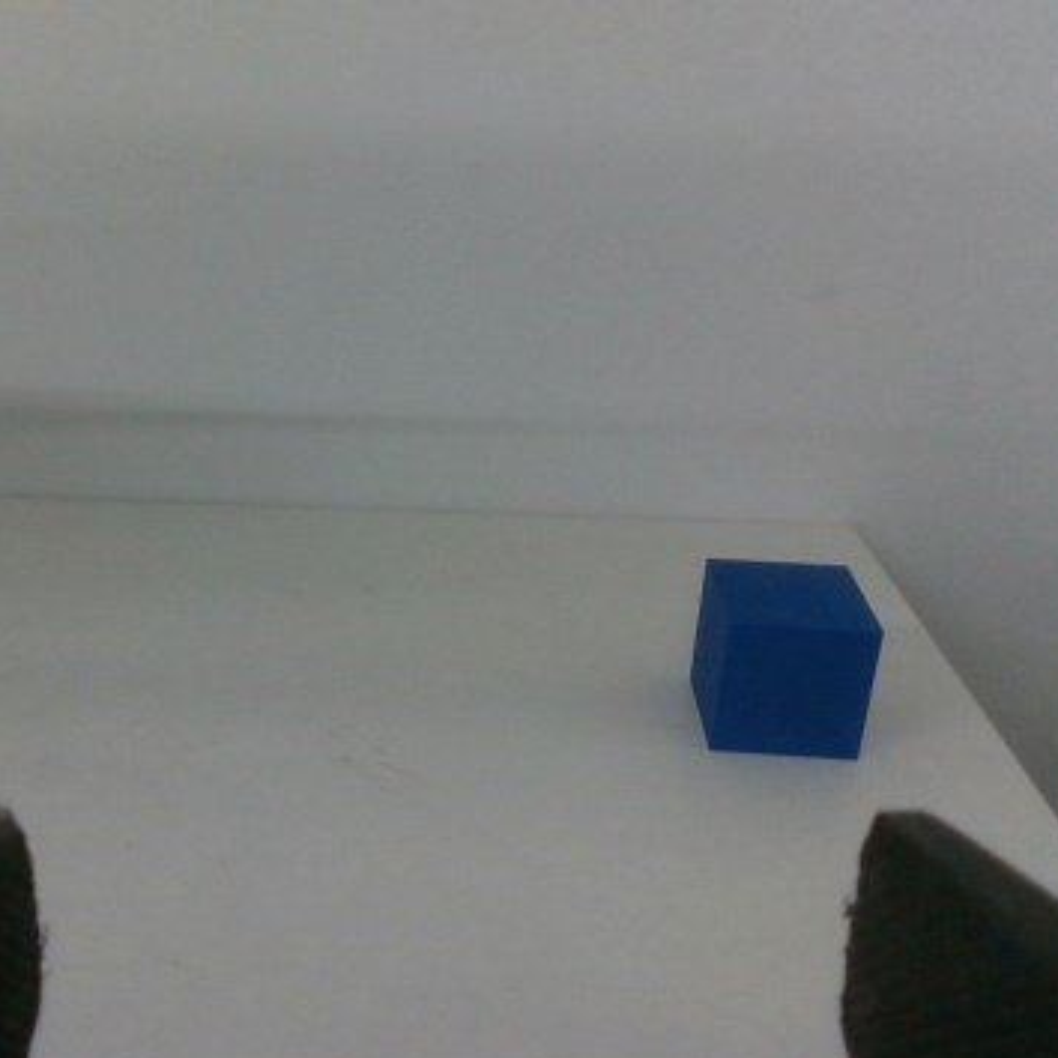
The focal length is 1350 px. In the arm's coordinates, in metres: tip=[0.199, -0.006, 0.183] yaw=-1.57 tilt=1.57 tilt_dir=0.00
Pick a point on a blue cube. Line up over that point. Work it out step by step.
Blue cube: at (784, 659)
Going straight down, the gripper lands: below the image
Offset right in the image ≈ 0.133 m
Offset up in the image ≈ 0.326 m
Image right, in the arm's axes = (cos(yaw), sin(yaw)) = (cos(-1.57), sin(-1.57)) = (0.001, -1.000)
Image up, in the arm's axes = (-sin(yaw), cos(yaw)) = (1.000, 0.001)
Move = offset right × image right + offset up × image up = 0.133 × (0.001, -1.000) + 0.326 × (1.000, 0.001) = (0.326, -0.133) m
New position = tip + move = (0.199, -0.006) + (0.326, -0.133) = (0.525, -0.139) m
Distance to move = √(0.326² + (-0.133)²) = 0.352 m
Lined up before the move (within 0.02 m)? 0.352 ≥ 0.02, so no
